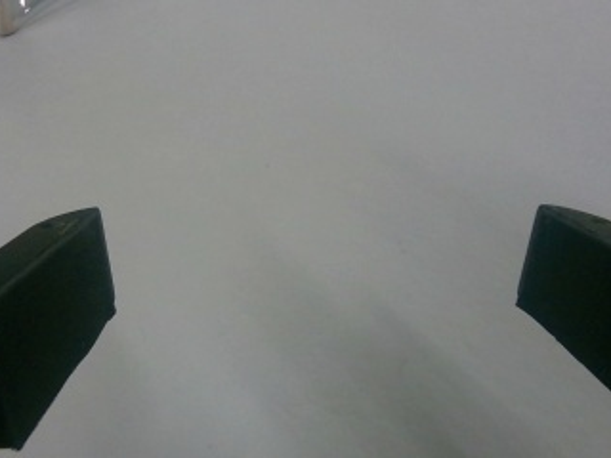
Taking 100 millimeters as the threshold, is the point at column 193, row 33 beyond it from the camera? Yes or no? yes
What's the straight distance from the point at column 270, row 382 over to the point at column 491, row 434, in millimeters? 67 millimeters
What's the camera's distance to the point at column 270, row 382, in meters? 0.135 meters
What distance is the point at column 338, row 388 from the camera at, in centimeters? 13.2 centimeters
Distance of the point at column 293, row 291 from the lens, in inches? 6.0 inches
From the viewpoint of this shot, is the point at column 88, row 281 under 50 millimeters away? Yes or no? no
